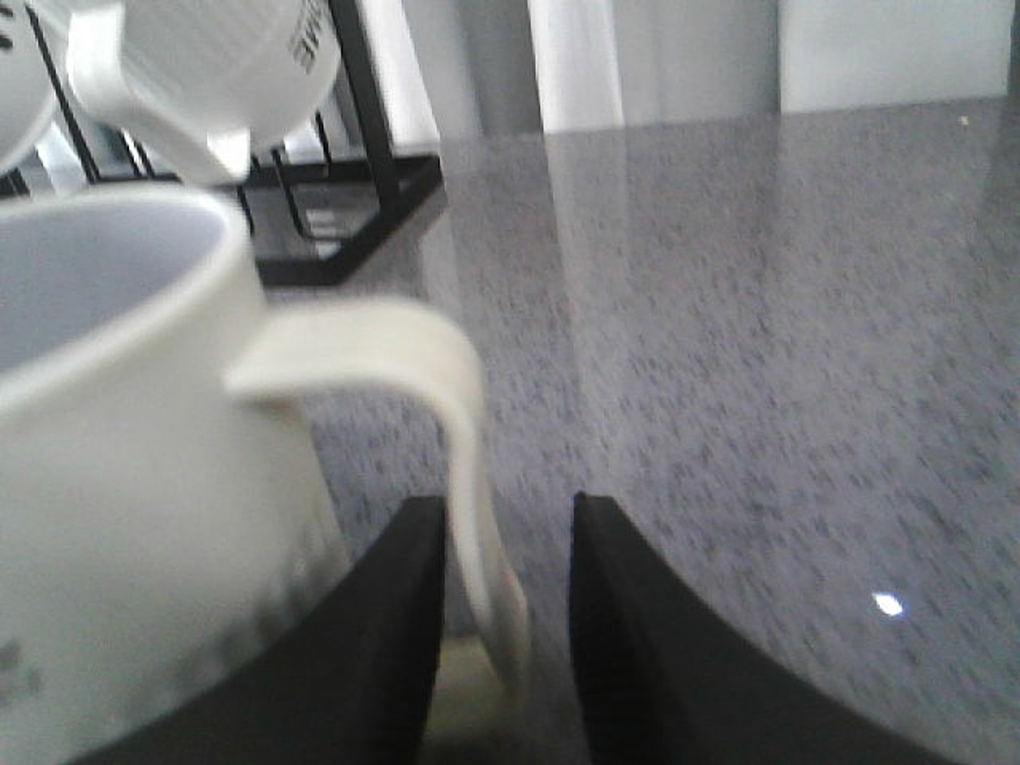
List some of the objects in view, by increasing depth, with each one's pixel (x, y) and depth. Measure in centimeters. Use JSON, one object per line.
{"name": "white mug", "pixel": [166, 513], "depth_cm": 9.0}
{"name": "white mug", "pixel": [207, 85], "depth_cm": 28.1}

